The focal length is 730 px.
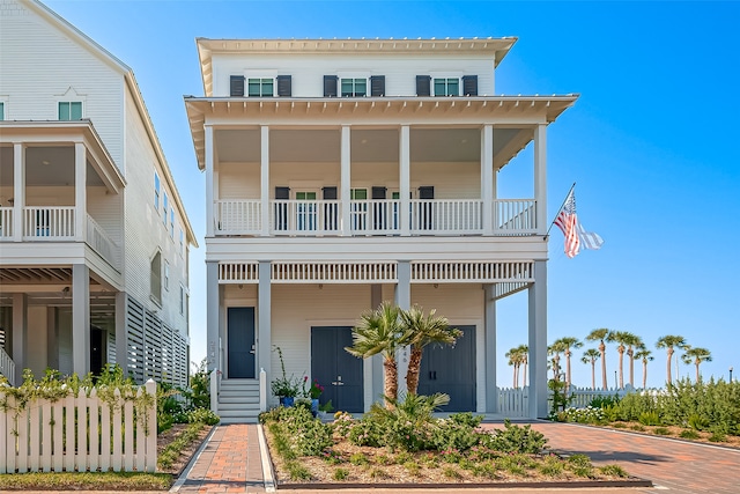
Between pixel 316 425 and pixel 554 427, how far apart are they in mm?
7562

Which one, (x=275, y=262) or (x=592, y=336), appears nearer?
(x=275, y=262)

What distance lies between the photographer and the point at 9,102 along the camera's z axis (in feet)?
71.4

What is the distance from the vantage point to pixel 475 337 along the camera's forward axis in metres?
22.9

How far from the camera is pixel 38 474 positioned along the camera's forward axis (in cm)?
950

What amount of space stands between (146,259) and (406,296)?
1127 centimetres

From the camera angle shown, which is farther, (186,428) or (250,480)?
(186,428)

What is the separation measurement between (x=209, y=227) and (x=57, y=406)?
10.6 m

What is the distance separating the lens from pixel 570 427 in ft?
57.9

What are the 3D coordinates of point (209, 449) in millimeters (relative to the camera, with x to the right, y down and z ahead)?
(-2813, 3554, 12773)

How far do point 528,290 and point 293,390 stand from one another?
7.18 meters

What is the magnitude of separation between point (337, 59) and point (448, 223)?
663 centimetres

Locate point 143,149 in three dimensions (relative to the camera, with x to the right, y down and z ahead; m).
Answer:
(-8.00, -3.44, 25.75)

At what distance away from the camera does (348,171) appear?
1998 cm

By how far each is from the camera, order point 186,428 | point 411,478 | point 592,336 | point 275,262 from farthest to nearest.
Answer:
point 592,336 → point 275,262 → point 186,428 → point 411,478

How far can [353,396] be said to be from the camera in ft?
72.9

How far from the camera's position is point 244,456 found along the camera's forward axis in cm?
1191

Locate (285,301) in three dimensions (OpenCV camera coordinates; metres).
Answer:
(-2.65, 1.70, 22.70)

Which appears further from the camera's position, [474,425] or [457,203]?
[457,203]

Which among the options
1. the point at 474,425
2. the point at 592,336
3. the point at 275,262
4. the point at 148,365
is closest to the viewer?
the point at 474,425

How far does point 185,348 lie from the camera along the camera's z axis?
1612 inches

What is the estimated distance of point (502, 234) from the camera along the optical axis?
799 inches

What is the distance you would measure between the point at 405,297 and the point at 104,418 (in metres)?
11.2
